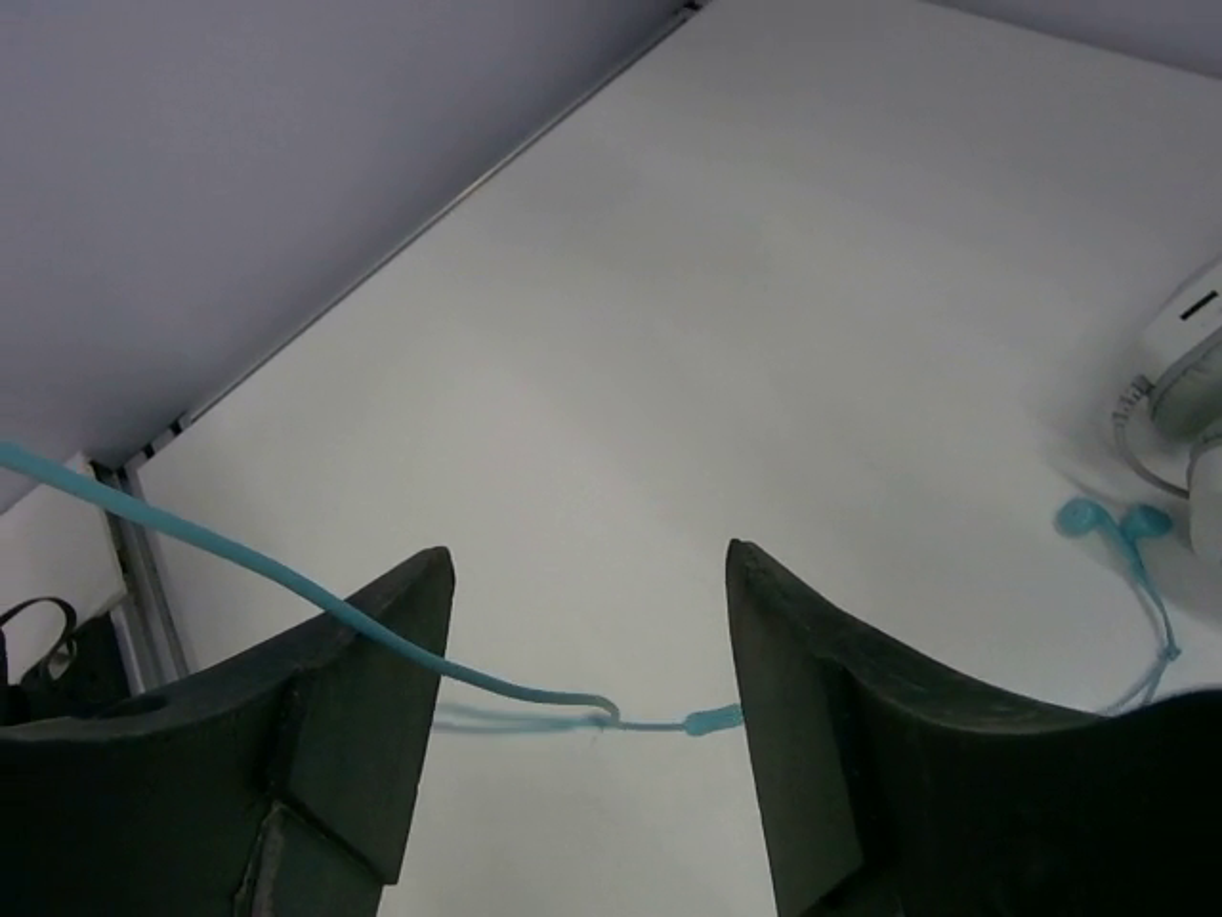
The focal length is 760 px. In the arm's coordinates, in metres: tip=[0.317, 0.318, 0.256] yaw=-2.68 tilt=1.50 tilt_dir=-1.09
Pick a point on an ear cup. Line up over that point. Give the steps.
Ear cup: pixel (1186, 400)
Where the gripper would land: (776, 800)
Gap right in the image ≈ 0.186 m
Gap up in the image ≈ 0.115 m
Image right, in the arm's axes = (cos(yaw), sin(yaw)) = (cos(-2.68), sin(-2.68)) = (-0.895, -0.445)
Image up, in the arm's axes = (-sin(yaw), cos(yaw)) = (0.445, -0.895)
Move = gap right * image right + gap up * image up = 0.186 * (-0.895, -0.445) + 0.115 * (0.445, -0.895) = (-0.115, -0.186) m
New position = tip + move = (0.317, 0.318) + (-0.115, -0.186) = (0.202, 0.132) m
Length of the move = sqrt((-0.115)^2 + (-0.186)^2) = 0.219 m
Lined up before moving (within 0.02 m)? 0.219 >= 0.02, so no
